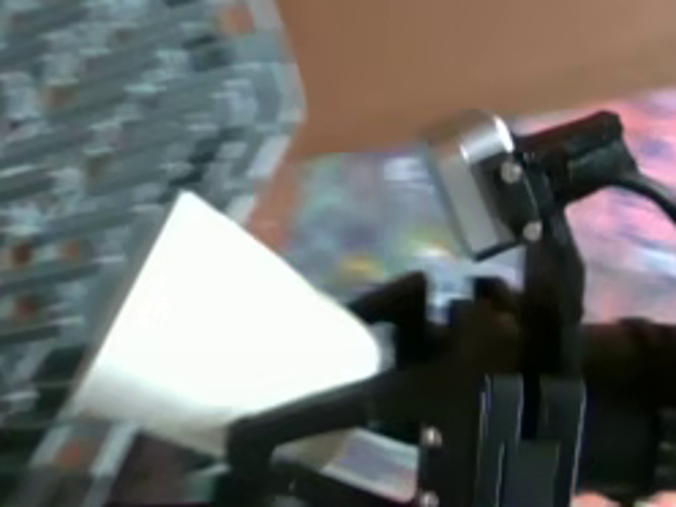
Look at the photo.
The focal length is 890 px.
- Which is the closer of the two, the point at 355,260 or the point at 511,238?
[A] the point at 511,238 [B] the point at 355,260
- [A]
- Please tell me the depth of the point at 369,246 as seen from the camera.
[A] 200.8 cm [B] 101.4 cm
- [B]
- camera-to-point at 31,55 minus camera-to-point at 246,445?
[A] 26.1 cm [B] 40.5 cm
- [A]
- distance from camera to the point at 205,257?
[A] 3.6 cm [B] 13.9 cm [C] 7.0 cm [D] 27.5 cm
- [D]
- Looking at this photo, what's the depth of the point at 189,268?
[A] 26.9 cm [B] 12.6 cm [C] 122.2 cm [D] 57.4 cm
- [A]
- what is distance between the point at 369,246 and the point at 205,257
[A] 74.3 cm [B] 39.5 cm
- [A]
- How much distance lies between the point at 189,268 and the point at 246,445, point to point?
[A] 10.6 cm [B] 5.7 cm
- [B]
